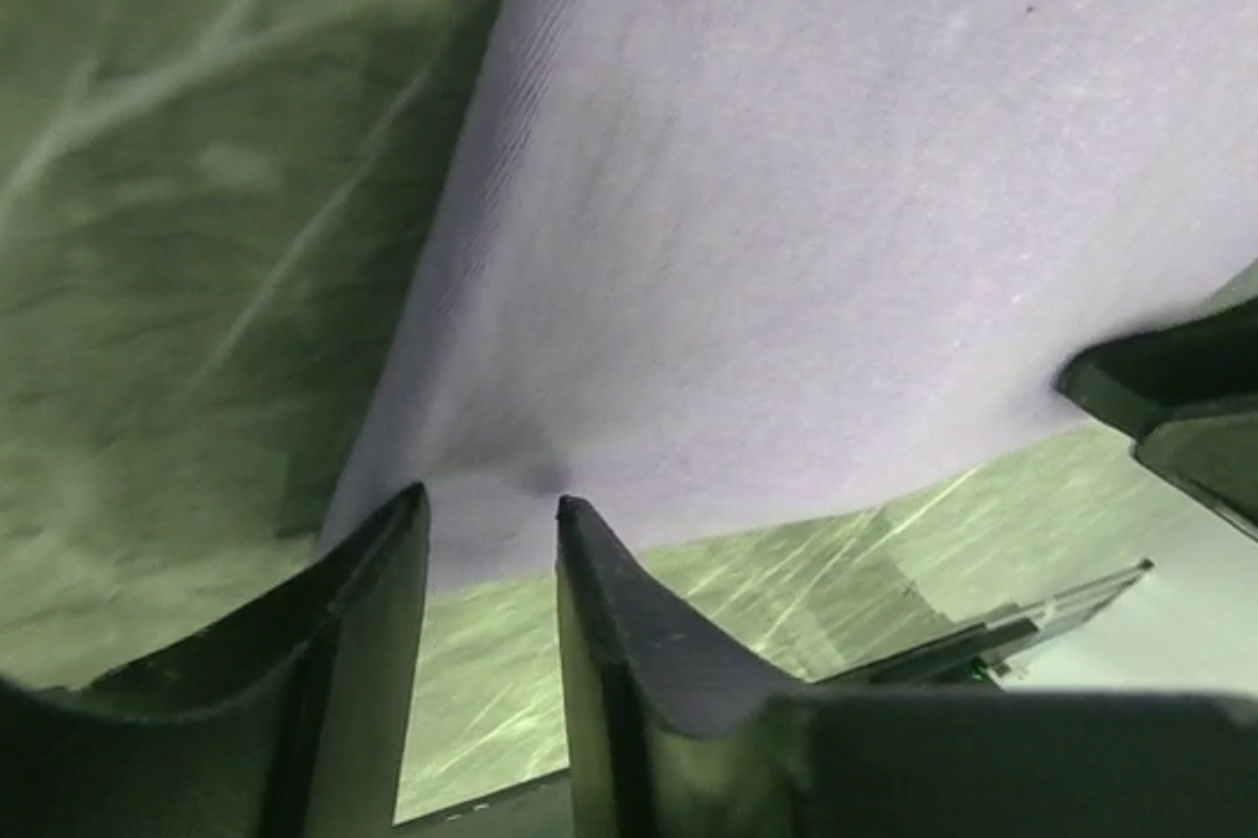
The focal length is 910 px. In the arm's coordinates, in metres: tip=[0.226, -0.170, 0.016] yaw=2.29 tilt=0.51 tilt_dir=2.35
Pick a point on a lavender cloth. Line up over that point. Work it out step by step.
Lavender cloth: pixel (855, 131)
Going straight down, the gripper lands at: (457, 464)
Gap right in the image ≈ 0.072 m
Gap up in the image ≈ 0.044 m
Image right, in the arm's axes = (cos(yaw), sin(yaw)) = (cos(2.29), sin(2.29)) = (-0.659, 0.752)
Image up, in the arm's axes = (-sin(yaw), cos(yaw)) = (-0.752, -0.659)
Move = gap right * image right + gap up * image up = 0.072 * (-0.659, 0.752) + 0.044 * (-0.752, -0.659) = (-0.081, 0.025) m
Goal = tip + move = (0.226, -0.170) + (-0.081, 0.025) = (0.145, -0.145) m
Length of the move = sqrt((-0.081)^2 + 0.025^2) = 0.085 m
Lined up already (within 0.02 m)? 0.085 >= 0.02, so no
